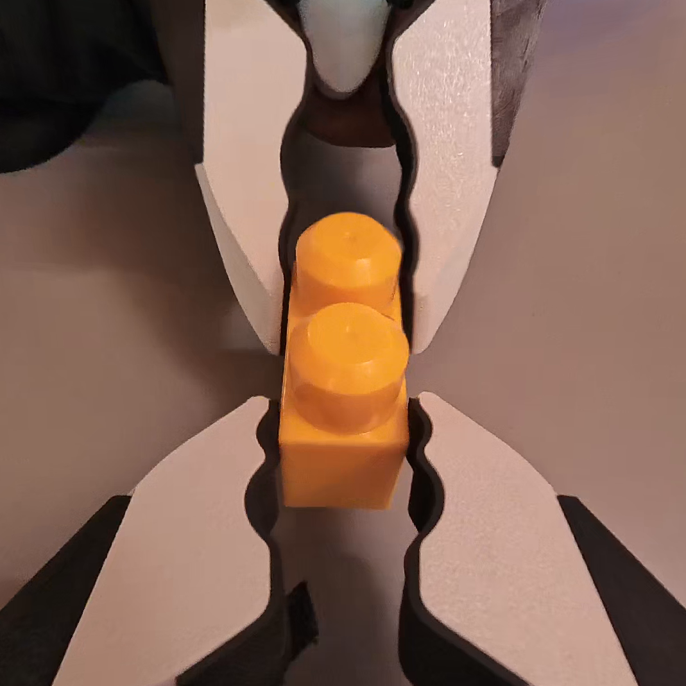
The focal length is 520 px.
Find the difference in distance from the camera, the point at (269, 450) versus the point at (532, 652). 6.0 centimeters
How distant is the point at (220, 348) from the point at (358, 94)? 10.4 centimeters
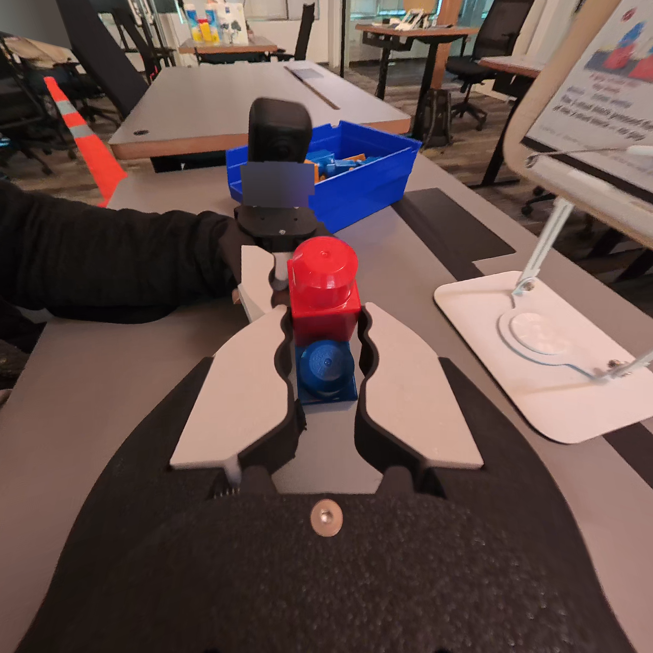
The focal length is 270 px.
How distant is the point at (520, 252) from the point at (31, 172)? 390.9 centimeters
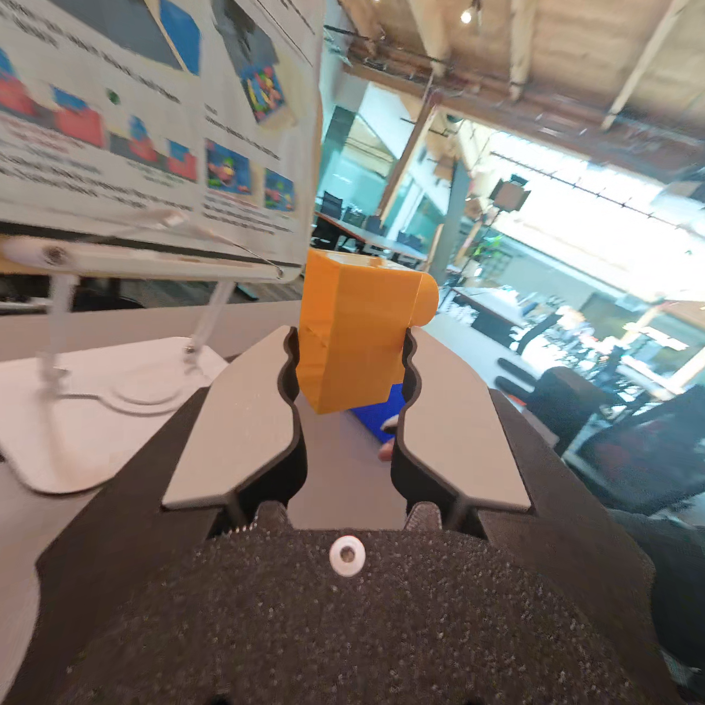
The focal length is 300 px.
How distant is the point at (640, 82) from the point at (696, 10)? 88.5 centimeters
